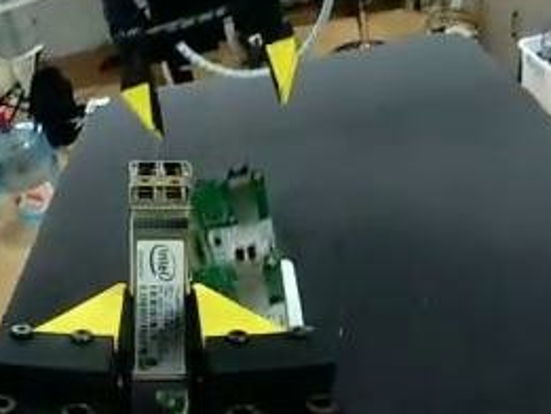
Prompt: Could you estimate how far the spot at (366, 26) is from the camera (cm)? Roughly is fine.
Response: 229 cm or so.

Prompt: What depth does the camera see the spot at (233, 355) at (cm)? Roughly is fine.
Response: Its depth is about 8 cm.

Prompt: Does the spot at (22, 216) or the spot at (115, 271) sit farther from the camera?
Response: The spot at (22, 216) is the farther one.

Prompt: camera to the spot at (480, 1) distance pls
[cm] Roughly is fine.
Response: The camera is 195 cm from the spot at (480, 1).

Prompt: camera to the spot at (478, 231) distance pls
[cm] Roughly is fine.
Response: Somewhere near 42 cm.

